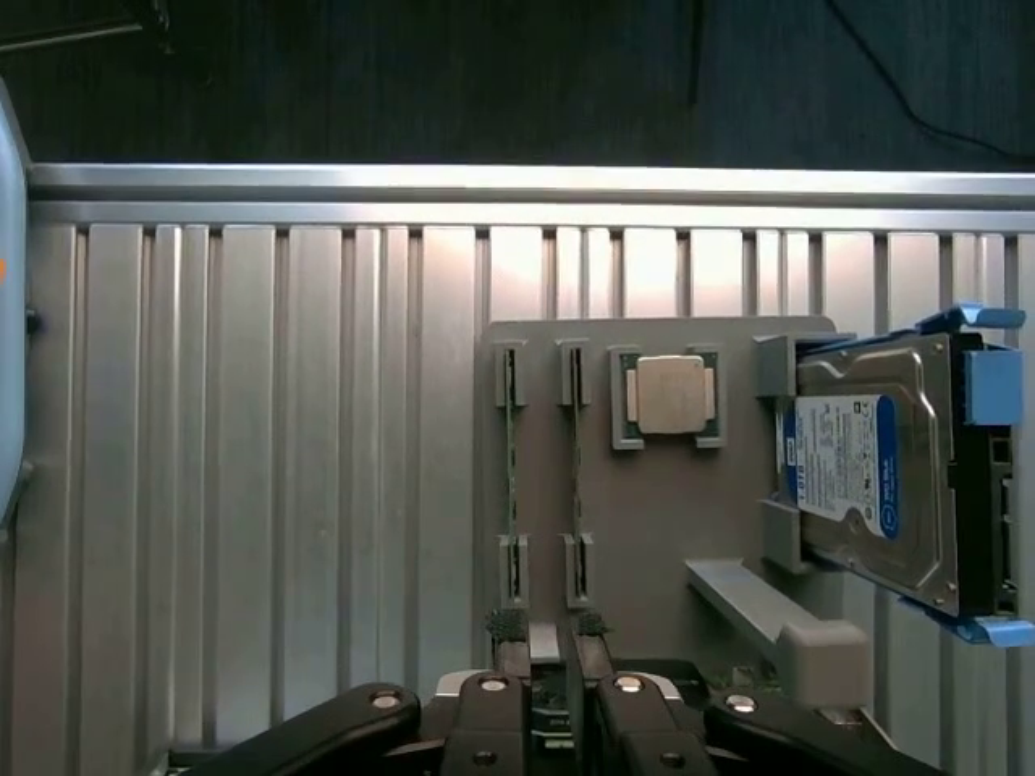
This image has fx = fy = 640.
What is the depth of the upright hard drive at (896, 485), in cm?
25.5
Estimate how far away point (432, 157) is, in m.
1.22
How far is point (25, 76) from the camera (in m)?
1.21
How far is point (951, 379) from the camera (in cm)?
22.3
